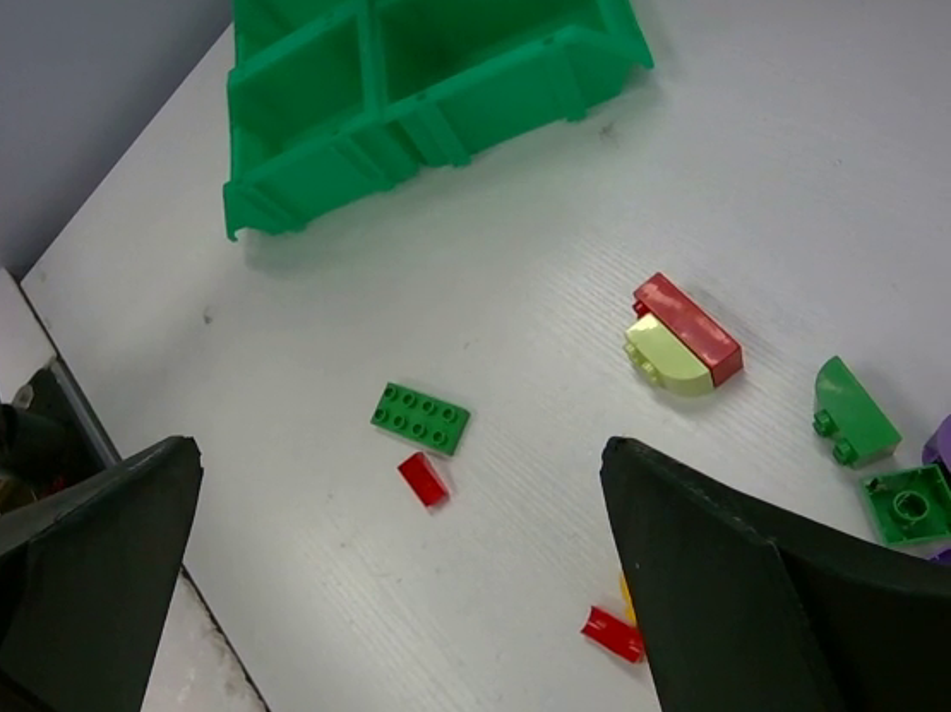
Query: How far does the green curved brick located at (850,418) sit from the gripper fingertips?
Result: ~0.269 m
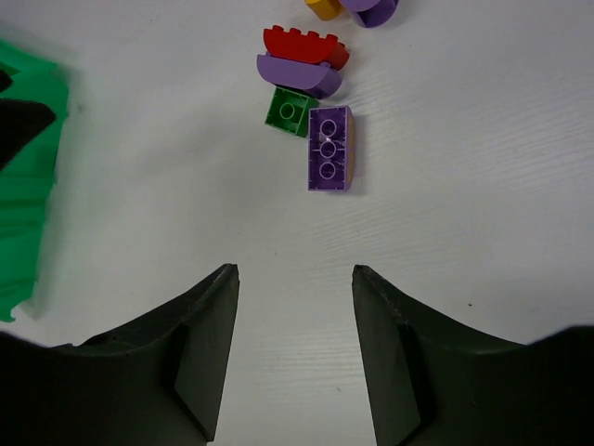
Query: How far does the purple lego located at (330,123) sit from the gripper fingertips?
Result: ~0.166 m
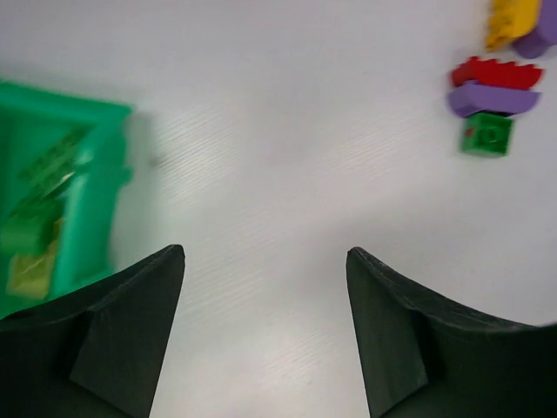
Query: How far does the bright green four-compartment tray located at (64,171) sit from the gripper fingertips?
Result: ~0.228 m
